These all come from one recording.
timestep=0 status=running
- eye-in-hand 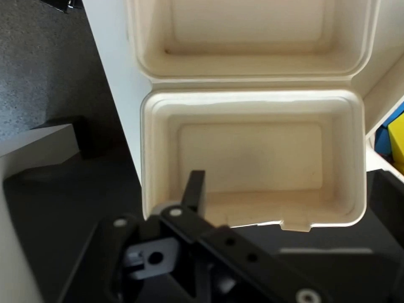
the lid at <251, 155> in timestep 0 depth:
34 centimeters
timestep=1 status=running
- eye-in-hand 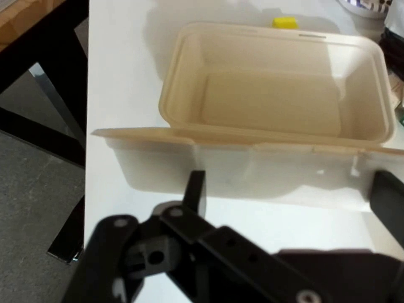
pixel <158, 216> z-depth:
12 centimeters
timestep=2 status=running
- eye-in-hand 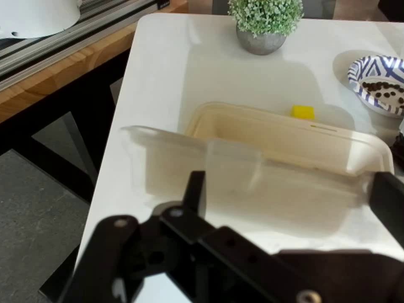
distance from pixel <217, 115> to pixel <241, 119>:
3 centimeters
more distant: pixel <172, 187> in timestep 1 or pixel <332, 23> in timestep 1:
Pixel <332, 23> in timestep 1
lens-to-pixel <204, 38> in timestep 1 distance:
37 centimeters
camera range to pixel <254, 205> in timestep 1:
30 centimeters
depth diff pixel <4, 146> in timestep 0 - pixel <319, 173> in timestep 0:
49 centimeters
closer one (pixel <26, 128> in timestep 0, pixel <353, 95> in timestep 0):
Pixel <353, 95> in timestep 0
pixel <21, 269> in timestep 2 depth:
105 centimeters
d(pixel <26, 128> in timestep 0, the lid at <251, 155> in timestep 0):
106 centimeters
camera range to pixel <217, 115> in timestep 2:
39 centimeters
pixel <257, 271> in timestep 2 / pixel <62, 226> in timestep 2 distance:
121 centimeters
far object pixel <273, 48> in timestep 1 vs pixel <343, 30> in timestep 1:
Pixel <343, 30> in timestep 1
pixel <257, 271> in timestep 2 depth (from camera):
8 centimeters
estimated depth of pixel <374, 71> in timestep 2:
51 centimeters
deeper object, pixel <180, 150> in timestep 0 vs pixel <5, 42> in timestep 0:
Pixel <5, 42> in timestep 0
